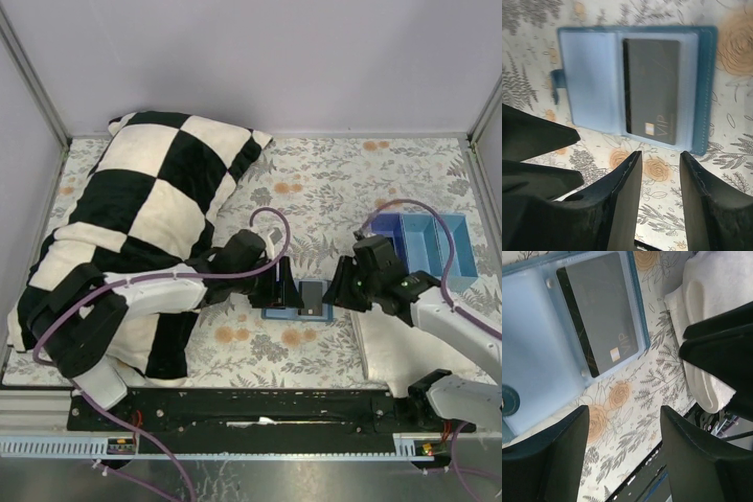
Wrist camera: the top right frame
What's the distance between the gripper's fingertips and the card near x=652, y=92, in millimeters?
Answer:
62
